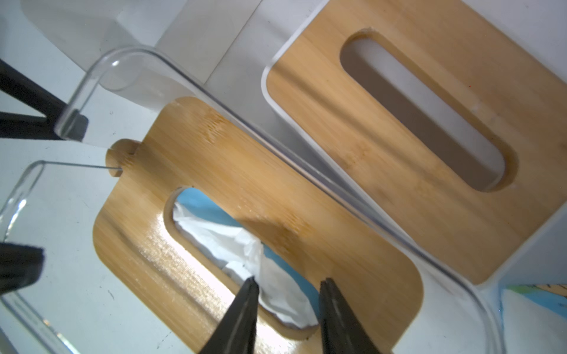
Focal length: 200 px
Question: How much further from the lens than the spot at (358, 315) is the spot at (63, 300)? Round it.
Answer: 0.11 m

Question: Say whether the spot at (303, 278) is located less than 0.24 m from the camera that shot this. Answer yes or no.
Answer: yes

Question: The box at (215, 160) is how far from the camera? Round it.
Answer: 0.11 m

